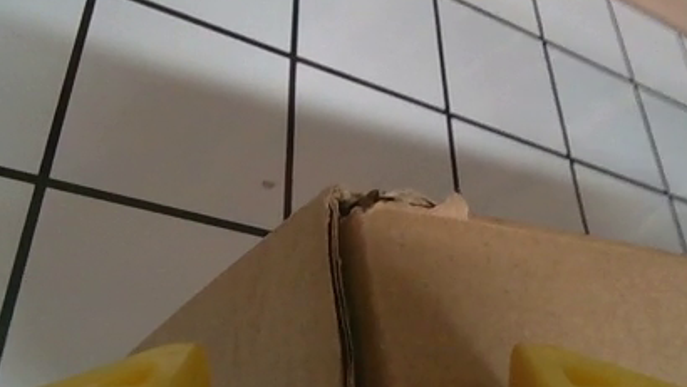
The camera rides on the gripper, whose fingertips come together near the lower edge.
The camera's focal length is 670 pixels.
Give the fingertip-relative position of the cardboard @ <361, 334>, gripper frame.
0.1cm to the right, 0.5cm up and 0.3cm forward in the hand's frame.
